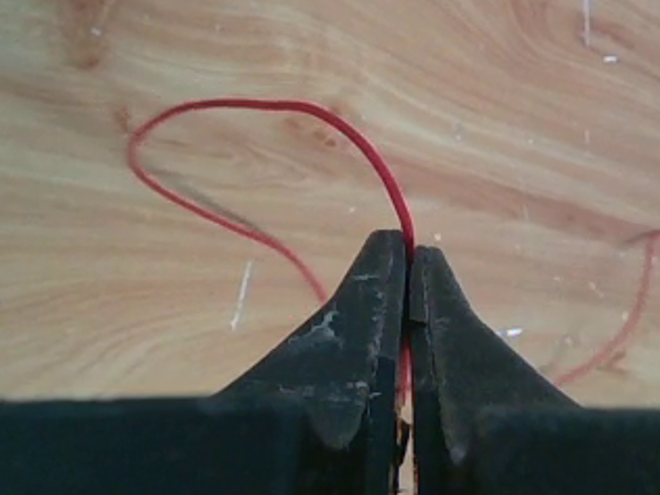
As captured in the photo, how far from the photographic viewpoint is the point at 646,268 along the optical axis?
0.408 m

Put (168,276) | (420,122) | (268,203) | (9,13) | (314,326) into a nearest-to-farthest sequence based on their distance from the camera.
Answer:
(314,326)
(9,13)
(168,276)
(268,203)
(420,122)

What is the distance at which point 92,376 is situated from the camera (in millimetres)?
239

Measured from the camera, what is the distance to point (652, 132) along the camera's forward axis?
0.415 metres

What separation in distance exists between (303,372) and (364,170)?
0.214 metres

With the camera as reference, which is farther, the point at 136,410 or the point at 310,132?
the point at 310,132

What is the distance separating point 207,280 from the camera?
0.853 ft

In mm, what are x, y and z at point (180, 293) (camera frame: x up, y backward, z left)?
(-13, -255, 44)

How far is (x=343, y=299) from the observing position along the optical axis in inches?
4.43

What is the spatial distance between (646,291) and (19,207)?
0.306m

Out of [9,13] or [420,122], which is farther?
[420,122]

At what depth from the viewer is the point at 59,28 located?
0.761 ft

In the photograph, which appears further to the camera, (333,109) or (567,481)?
(333,109)

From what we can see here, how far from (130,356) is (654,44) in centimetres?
32.3

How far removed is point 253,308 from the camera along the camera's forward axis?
270 mm

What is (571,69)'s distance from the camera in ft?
1.227

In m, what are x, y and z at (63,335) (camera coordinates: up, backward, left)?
(-0.023, -0.234, 0.072)

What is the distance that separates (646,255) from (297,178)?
218 millimetres

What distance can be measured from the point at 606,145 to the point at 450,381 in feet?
1.100

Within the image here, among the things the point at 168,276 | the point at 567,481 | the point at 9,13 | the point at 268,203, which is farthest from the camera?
the point at 268,203

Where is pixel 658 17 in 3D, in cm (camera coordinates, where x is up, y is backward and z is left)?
(12.6, -42.4, -18.1)

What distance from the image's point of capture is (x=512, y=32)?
0.349 meters

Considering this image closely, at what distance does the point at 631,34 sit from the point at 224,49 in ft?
0.803
